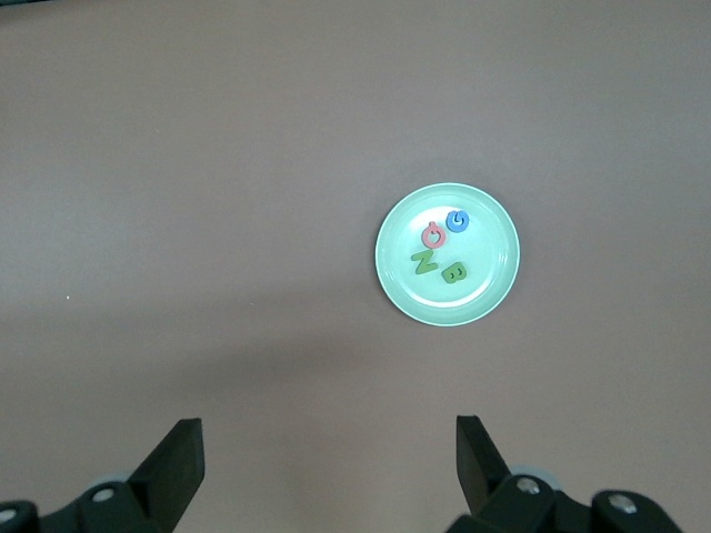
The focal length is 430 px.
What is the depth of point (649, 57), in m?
0.576
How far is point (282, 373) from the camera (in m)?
0.635
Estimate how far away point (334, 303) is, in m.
0.623
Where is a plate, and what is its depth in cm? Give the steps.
Pixel: (448, 250)
Edge pixels: (376, 254), (519, 254)
Size in pixels = 519 − 376 = 143 px
Actual size ≈ 19.6 cm
Depth = focal length × actual size / size in pixels = 430 × 19.6 / 143 = 58.9 cm
